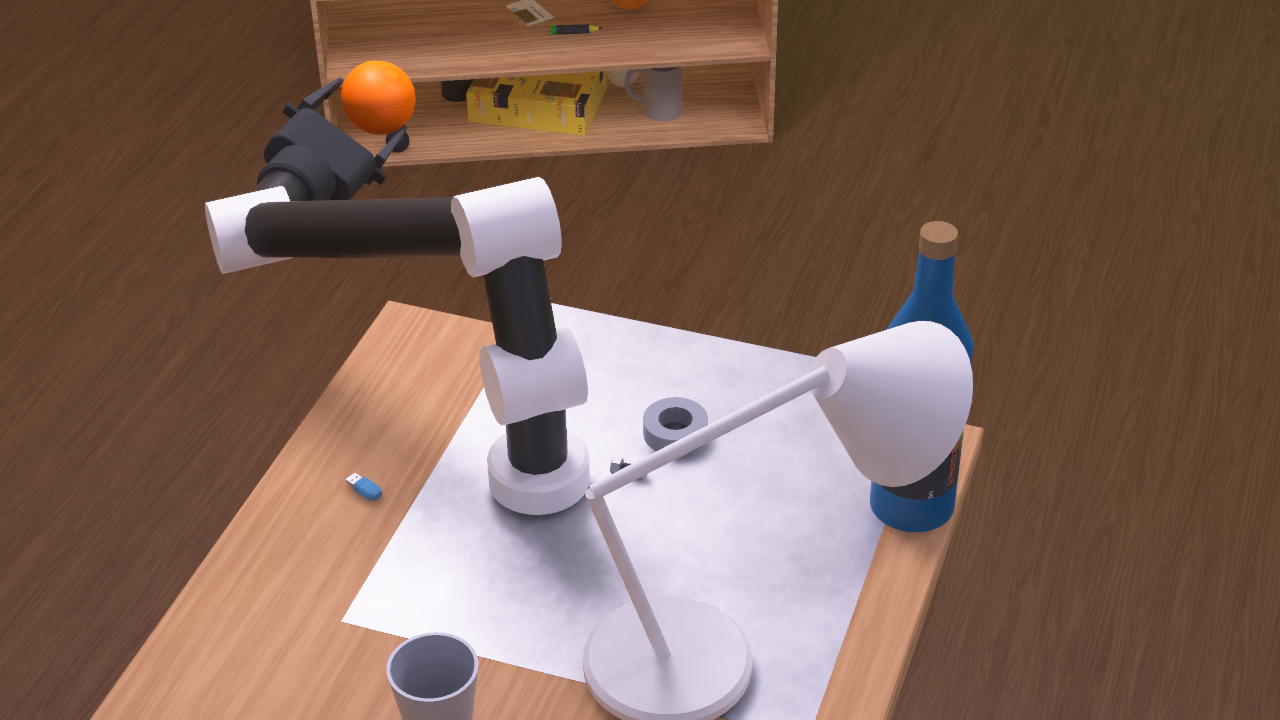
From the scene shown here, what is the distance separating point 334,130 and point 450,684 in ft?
2.282

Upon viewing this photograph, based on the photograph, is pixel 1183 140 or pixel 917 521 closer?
pixel 917 521

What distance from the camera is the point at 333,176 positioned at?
209.3cm

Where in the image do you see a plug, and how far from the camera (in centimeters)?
(364, 487), 188.0 centimeters

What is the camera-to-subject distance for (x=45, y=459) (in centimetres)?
313.2

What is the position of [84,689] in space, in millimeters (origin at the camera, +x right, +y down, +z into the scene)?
(-742, 440, 2780)

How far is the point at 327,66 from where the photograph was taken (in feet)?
11.947

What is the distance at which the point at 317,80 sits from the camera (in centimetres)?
394.3

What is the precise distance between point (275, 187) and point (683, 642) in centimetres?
64.0

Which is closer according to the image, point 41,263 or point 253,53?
point 41,263

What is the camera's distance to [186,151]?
148.16 inches

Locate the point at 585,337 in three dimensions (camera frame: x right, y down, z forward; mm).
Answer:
(-54, -22, 2057)

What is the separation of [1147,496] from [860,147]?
97.7cm

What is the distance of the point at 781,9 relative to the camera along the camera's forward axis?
4.126m

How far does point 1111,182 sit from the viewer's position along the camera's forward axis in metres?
3.656

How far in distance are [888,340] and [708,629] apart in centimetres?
30.4

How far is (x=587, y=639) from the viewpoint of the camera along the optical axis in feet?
5.676

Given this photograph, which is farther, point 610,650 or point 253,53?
point 253,53
